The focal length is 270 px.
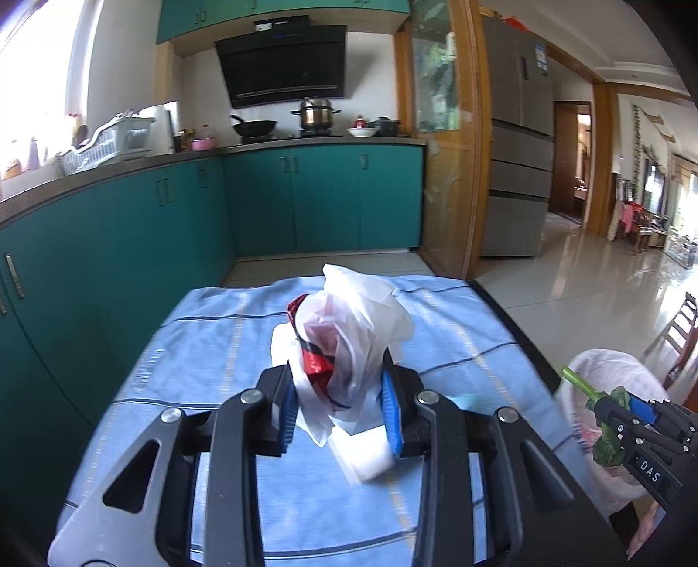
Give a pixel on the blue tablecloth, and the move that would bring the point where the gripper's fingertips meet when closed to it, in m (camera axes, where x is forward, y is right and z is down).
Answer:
(206, 363), offset (0.183, -0.175, 0.074)

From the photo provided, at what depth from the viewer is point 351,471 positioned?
0.167 meters

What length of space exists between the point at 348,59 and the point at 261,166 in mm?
1230

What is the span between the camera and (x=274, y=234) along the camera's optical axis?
5.726 feet

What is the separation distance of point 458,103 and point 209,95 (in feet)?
6.191

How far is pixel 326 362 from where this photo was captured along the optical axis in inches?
3.67

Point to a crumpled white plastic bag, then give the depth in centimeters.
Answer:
(357,322), 10.2 centimeters

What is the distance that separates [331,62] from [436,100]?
32.18 inches

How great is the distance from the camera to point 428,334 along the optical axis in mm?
354

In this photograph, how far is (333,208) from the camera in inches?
66.64

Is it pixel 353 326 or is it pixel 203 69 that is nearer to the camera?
pixel 353 326

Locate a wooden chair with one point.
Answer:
(681, 332)

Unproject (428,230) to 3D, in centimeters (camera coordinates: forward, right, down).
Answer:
(169.1, 60.0, -33.7)

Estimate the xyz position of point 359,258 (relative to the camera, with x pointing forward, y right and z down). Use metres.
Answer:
(1.819, 0.145, -0.152)

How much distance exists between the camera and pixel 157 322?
0.798m

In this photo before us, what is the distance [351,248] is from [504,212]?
3.717 feet

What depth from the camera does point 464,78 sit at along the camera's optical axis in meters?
0.898

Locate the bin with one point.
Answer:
(598, 370)

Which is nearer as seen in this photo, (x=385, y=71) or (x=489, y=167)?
(x=489, y=167)

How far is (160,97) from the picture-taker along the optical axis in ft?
4.096

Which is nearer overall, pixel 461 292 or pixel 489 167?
pixel 461 292
